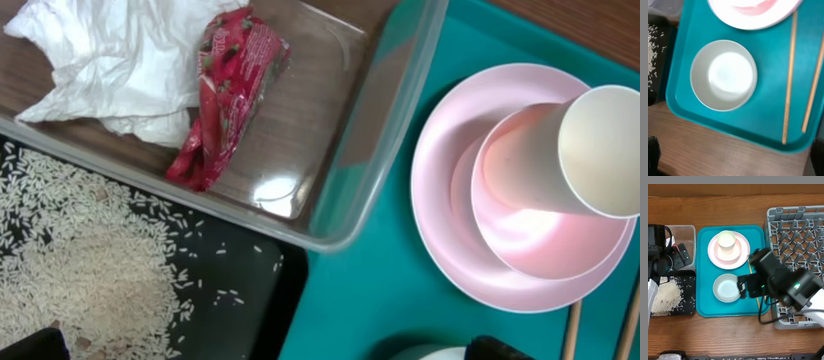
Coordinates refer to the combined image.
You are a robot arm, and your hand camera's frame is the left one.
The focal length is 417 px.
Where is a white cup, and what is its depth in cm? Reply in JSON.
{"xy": [592, 153], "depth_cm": 26.1}
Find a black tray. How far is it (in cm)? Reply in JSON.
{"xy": [255, 292], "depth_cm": 30.3}
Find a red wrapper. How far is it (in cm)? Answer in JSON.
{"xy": [230, 96], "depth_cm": 24.8}
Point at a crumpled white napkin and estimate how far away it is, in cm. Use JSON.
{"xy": [133, 51], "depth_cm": 26.2}
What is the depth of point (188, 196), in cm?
22.1
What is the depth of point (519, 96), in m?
0.326
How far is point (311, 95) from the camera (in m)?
0.312
